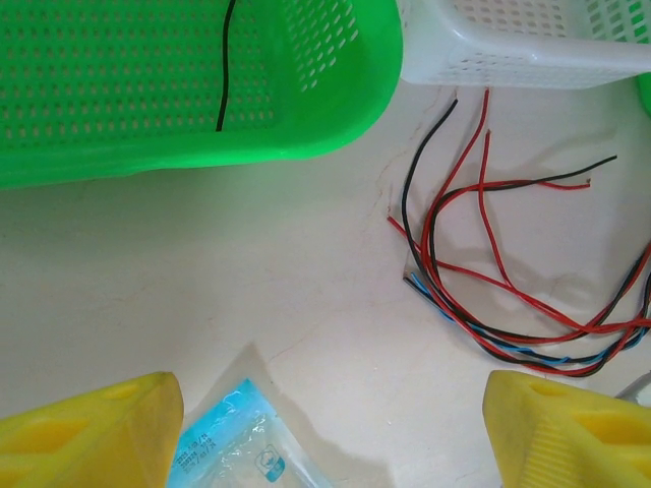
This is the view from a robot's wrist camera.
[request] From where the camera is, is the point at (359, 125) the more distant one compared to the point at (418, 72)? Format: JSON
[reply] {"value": false}
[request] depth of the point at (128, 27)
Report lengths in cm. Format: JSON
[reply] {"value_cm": 25.3}
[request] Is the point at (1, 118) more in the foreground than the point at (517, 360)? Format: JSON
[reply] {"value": true}
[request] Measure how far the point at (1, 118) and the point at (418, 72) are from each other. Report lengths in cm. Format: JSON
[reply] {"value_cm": 25.8}
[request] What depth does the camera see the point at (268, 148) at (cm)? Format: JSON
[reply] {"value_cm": 16.7}
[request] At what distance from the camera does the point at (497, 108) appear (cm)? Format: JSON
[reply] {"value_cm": 32.9}
